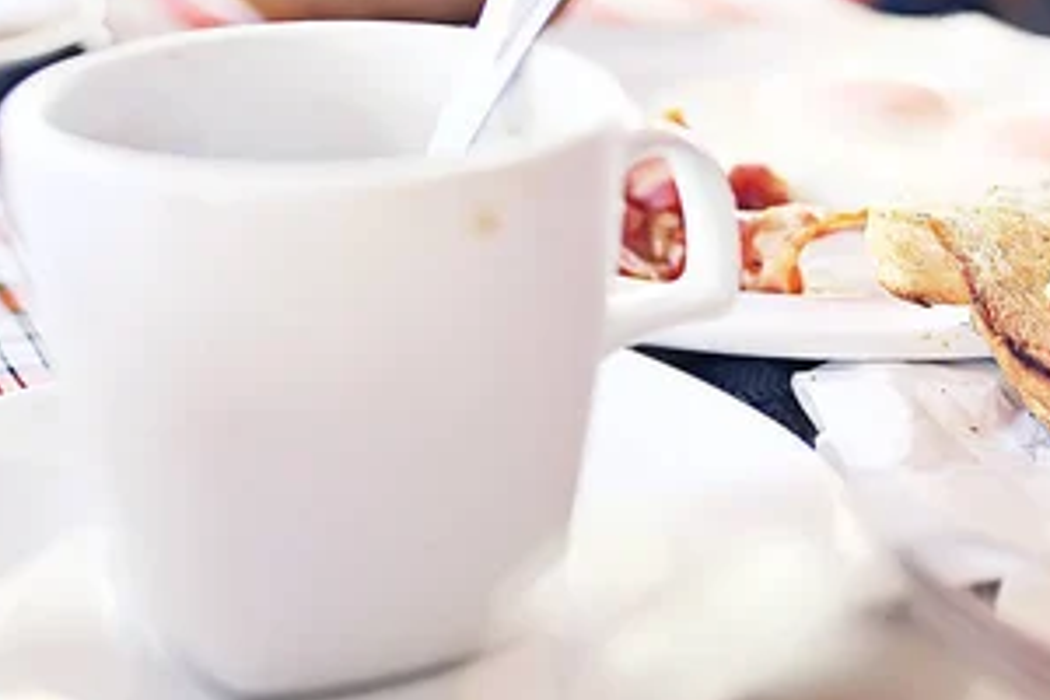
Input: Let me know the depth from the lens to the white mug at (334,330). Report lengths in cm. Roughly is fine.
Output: 45 cm.
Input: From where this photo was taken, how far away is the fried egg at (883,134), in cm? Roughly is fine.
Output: 71 cm.
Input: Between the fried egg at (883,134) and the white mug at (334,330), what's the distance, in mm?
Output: 282 mm.
